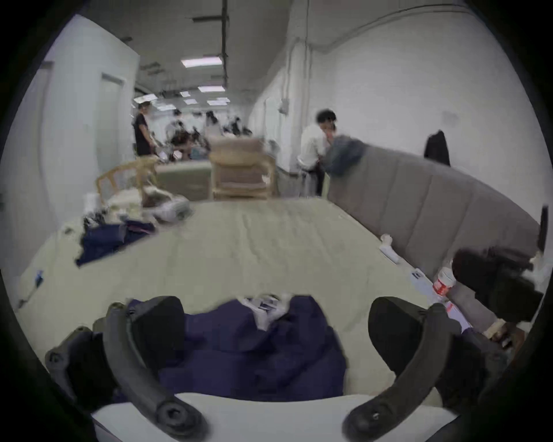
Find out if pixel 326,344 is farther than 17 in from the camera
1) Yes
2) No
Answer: 2) No
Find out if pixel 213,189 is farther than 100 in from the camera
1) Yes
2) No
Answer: 2) No
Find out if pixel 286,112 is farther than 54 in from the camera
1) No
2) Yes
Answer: 2) Yes
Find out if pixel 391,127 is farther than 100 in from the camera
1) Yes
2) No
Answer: 2) No
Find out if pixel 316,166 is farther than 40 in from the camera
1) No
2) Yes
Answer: 2) Yes
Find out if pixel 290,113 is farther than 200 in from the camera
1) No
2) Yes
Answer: 1) No
